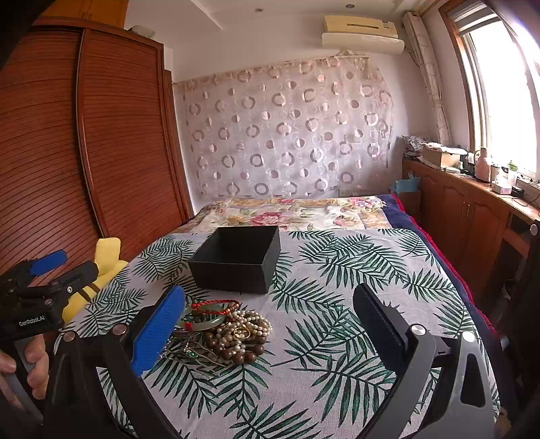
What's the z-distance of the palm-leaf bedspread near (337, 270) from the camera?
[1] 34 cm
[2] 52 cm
[1]
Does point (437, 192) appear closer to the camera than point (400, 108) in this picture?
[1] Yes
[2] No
[1]
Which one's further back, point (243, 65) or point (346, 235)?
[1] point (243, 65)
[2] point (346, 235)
[1]
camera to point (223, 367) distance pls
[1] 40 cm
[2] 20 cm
[2]
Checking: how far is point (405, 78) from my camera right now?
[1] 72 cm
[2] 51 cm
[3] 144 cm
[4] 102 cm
[3]
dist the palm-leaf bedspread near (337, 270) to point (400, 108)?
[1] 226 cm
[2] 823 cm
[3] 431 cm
[1]
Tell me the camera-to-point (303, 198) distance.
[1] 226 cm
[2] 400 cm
[1]
